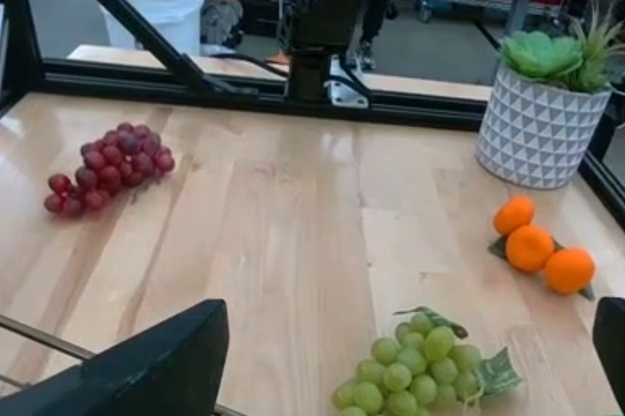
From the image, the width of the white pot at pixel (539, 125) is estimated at 12 centimetres.
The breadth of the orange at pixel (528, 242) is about 4 centimetres.
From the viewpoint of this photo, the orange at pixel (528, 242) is 49 centimetres away.
